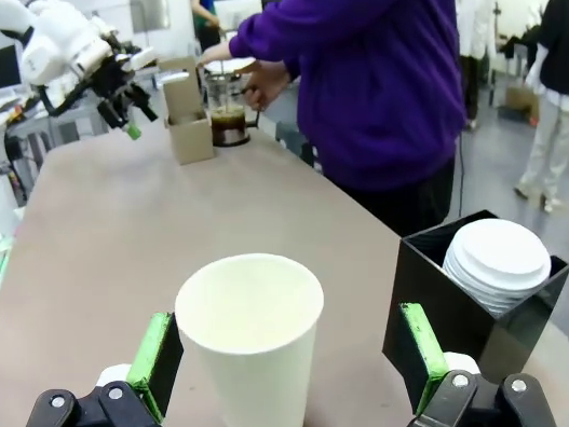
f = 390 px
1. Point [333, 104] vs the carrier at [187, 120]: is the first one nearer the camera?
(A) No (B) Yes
B
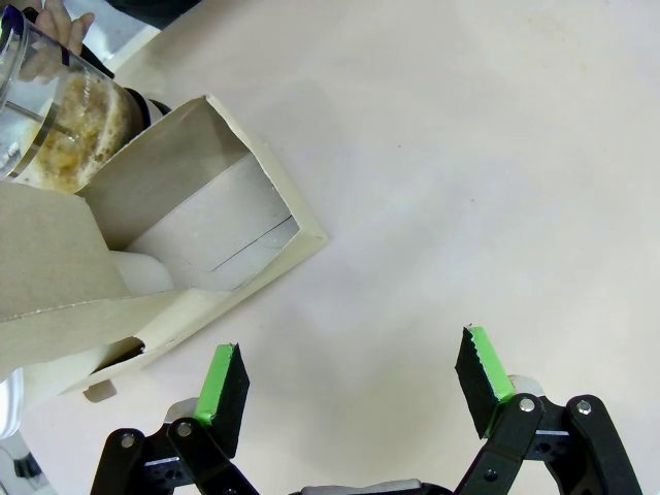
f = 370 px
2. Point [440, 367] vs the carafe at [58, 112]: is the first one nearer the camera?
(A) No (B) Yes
A
